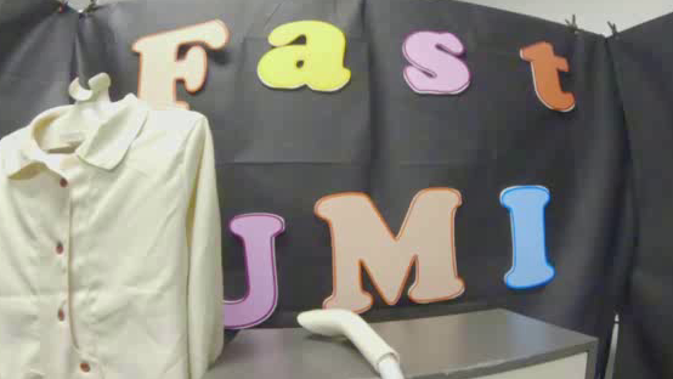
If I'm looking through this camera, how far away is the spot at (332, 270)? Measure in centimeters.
86cm

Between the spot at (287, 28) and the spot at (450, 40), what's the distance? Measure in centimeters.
44cm

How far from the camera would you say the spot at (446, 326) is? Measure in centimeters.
62cm

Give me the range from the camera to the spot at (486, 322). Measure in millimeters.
616mm

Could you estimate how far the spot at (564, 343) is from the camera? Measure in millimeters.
425mm

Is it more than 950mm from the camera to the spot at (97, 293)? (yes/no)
no

